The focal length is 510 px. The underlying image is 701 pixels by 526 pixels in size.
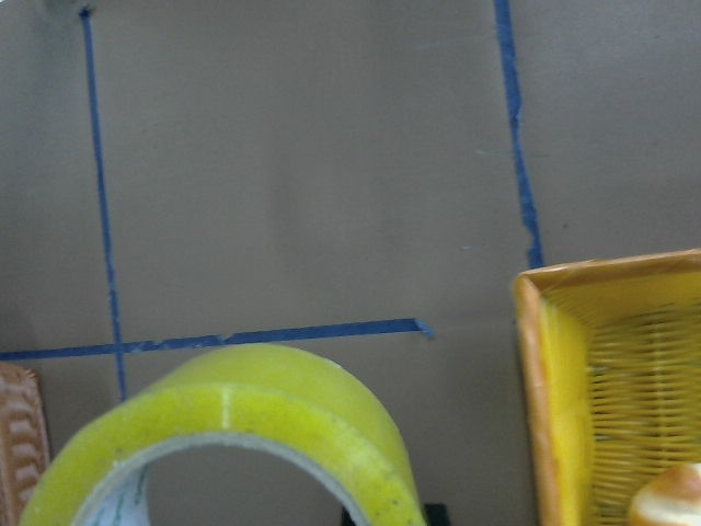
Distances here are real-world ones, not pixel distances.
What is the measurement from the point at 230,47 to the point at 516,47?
24.7 centimetres

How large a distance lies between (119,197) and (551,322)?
0.418 m

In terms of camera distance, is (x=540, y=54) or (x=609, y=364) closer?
(x=609, y=364)

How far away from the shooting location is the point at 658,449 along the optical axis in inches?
12.08

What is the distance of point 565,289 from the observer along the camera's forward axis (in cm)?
28.2

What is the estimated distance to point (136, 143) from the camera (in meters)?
0.496

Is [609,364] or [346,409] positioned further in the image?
[609,364]

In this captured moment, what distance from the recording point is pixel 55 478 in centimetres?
10.9

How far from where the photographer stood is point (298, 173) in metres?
0.423

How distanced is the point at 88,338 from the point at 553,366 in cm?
44.9

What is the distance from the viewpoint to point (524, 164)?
352 mm

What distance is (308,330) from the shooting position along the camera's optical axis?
0.418 m

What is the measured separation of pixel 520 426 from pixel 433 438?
64mm

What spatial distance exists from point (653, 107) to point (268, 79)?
0.293 meters

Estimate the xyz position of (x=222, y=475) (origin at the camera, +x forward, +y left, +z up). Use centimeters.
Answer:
(44.9, 11.4, -19.0)

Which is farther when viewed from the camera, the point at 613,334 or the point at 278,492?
the point at 278,492

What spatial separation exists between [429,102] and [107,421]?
330 millimetres

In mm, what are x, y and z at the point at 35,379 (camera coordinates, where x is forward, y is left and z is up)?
(547, 342, -128)

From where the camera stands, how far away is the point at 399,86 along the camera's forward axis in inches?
15.32

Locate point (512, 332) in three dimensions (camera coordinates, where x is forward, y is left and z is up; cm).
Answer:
(35.4, -11.2, -5.0)

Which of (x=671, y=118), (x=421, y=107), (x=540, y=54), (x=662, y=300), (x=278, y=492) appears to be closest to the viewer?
(x=662, y=300)

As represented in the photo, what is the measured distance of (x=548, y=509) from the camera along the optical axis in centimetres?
27.8

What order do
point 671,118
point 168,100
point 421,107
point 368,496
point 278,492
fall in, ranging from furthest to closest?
1. point 168,100
2. point 278,492
3. point 421,107
4. point 671,118
5. point 368,496
